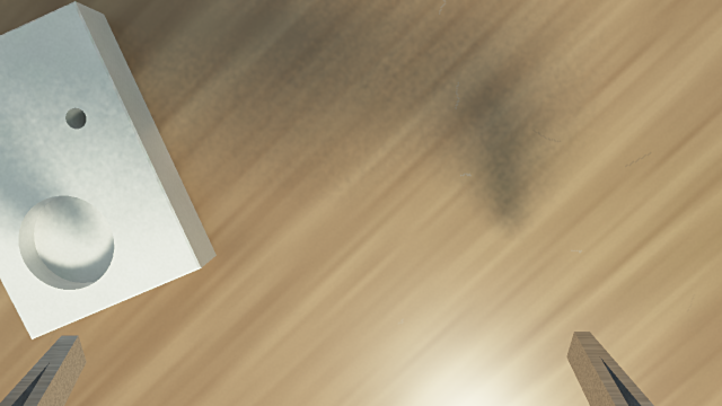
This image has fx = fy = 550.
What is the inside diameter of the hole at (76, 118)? 0.5 cm
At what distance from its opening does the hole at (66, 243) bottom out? 0.7 cm
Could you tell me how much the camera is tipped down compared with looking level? 83 deg
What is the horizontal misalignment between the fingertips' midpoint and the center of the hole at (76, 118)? 8.3 cm
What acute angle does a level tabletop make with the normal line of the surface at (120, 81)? 0 deg
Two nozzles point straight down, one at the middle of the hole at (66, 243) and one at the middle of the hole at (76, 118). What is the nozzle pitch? 3.2 cm
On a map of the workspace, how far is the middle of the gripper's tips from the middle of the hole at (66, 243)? 7.3 cm
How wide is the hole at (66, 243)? 2.5 cm
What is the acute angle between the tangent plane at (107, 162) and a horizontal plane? 0 deg
